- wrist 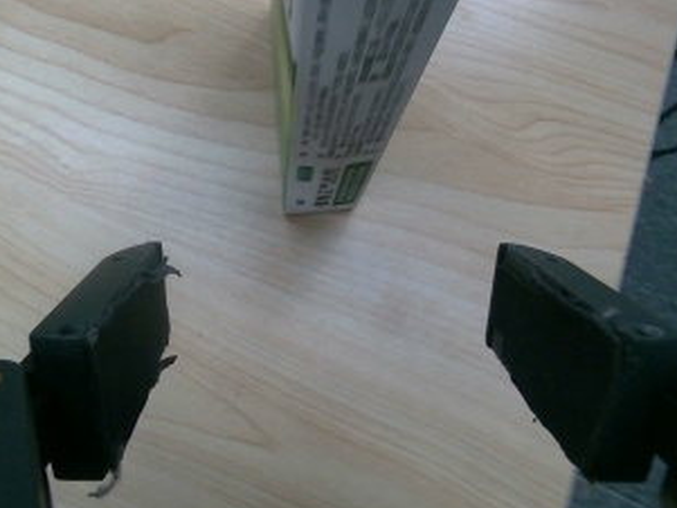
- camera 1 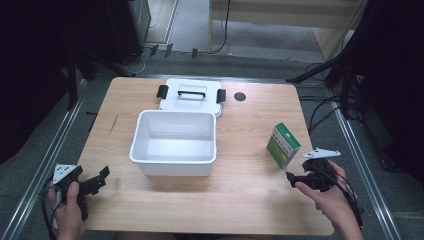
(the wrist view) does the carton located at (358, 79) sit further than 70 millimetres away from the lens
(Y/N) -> Y
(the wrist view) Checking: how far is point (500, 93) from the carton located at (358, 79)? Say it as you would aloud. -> One hundred twenty-nine millimetres
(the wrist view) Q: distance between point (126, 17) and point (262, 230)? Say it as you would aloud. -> One hundred seven millimetres
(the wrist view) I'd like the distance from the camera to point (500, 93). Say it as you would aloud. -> Two hundred eleven millimetres
